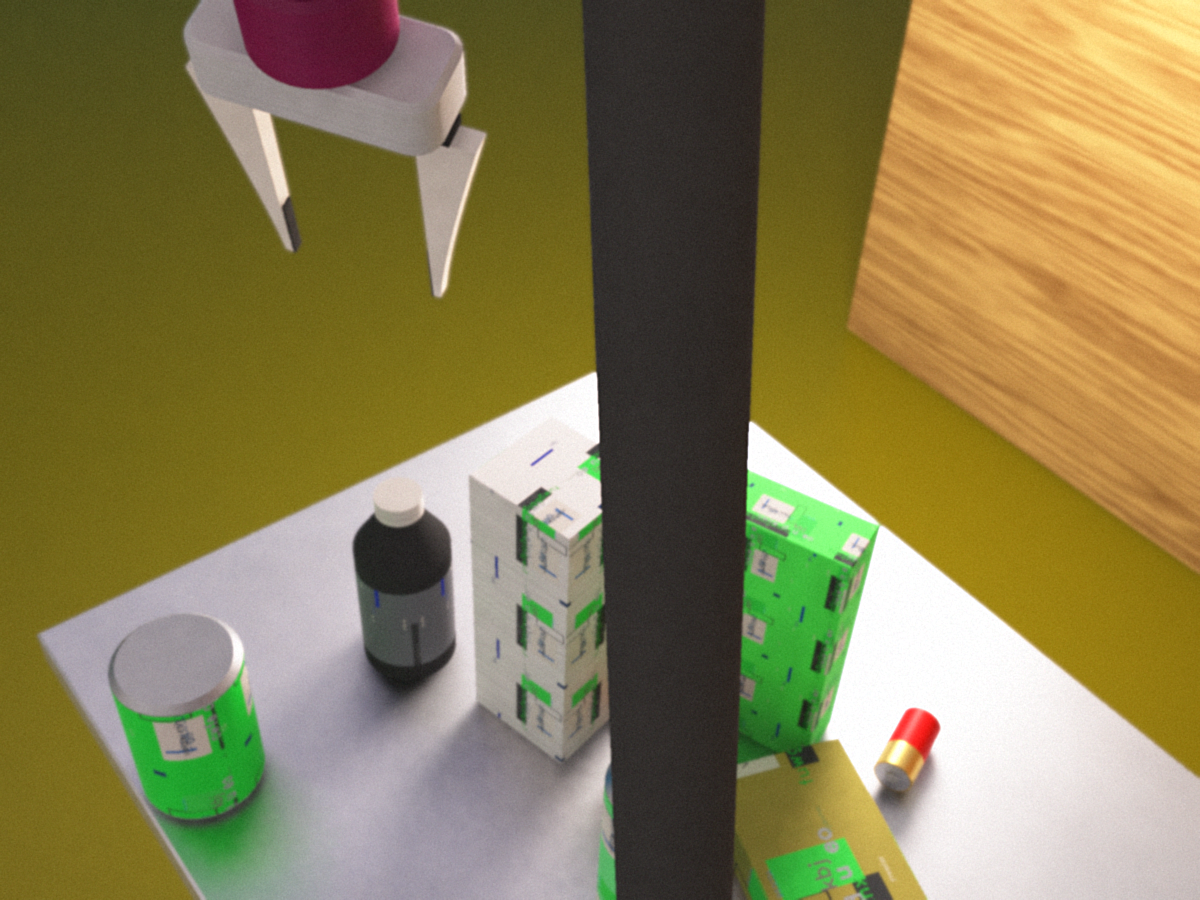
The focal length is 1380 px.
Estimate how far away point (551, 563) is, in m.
0.753
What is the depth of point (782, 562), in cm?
77.6
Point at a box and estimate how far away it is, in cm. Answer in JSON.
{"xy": [797, 610], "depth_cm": 79.3}
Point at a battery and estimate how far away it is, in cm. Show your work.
Position in the image: (907, 749)
Edge pixels: (887, 786), (927, 710)
Apparent span = sqrt((927 - 887)^2 + (786 - 710)^2) = 86 px
Real span: about 5.5 cm
Depth = focal length * real span / apparent span = 1380 * 5.5 / 86 = 88.3 cm
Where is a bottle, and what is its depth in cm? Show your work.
Position in the image: (405, 584)
Edge pixels: (356, 581), (452, 575)
Apparent span = sqrt((452 - 356)^2 + (581 - 575)^2) = 96 px
Real span: about 5.9 cm
Depth = focal length * real span / apparent span = 1380 * 5.9 / 96 = 84.8 cm
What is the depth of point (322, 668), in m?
0.916
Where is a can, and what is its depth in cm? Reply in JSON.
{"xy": [188, 714], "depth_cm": 76.0}
